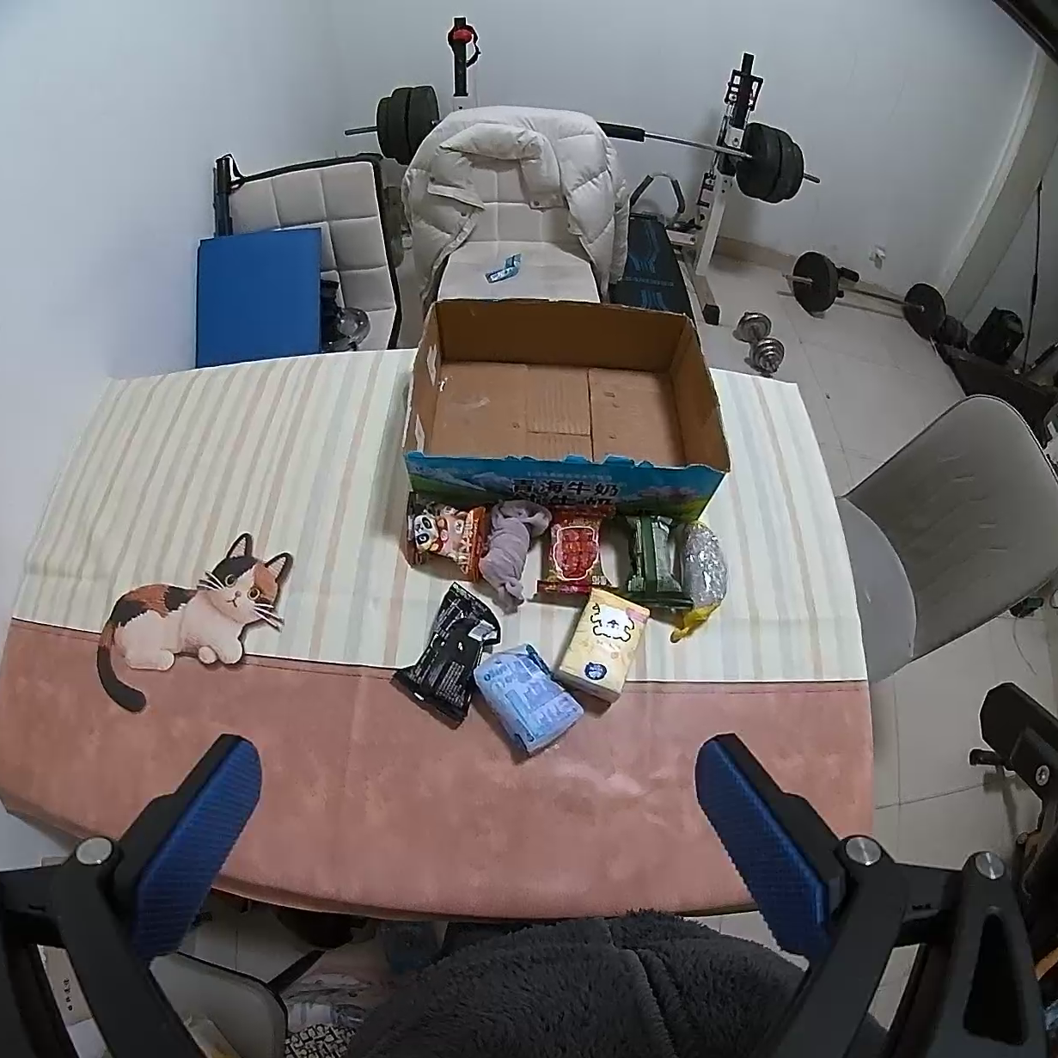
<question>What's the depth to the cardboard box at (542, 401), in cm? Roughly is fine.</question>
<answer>about 60 cm</answer>
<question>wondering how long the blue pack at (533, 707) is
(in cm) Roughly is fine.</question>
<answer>about 9 cm</answer>
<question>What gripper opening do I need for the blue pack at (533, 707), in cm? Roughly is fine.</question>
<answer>about 6 cm</answer>
